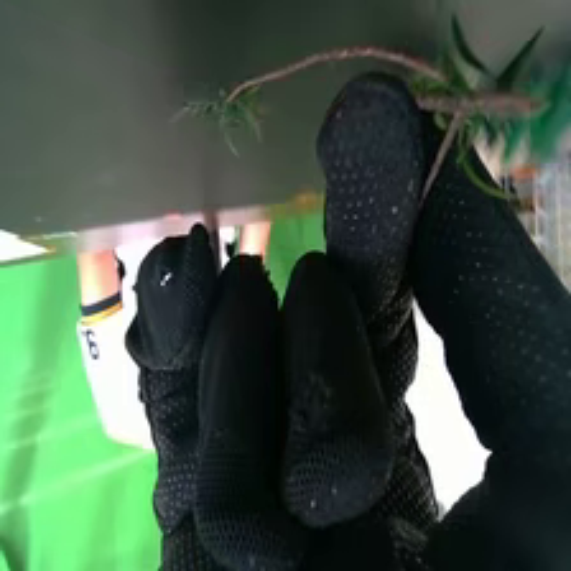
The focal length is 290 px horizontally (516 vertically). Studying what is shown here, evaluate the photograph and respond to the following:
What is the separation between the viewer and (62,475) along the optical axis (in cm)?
111.1

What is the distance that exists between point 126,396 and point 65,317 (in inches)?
24.93

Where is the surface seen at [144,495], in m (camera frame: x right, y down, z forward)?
(-0.615, 0.508, 1.217)

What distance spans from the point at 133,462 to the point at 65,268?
519mm

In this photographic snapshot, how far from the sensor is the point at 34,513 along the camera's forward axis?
3.525 feet

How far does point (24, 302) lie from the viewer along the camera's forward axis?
1078 millimetres

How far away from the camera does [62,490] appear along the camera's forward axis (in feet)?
3.641

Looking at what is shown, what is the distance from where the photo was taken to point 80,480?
3.717ft

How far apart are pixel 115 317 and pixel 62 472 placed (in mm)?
738

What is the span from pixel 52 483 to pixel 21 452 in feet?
0.393

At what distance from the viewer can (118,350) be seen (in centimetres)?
69.1

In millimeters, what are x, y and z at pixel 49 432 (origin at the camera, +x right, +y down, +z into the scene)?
(-919, 322, 1099)

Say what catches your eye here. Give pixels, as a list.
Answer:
- thin brown stem [477, 105]

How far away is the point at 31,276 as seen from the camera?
1.090 meters

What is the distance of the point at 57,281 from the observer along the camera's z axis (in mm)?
1120
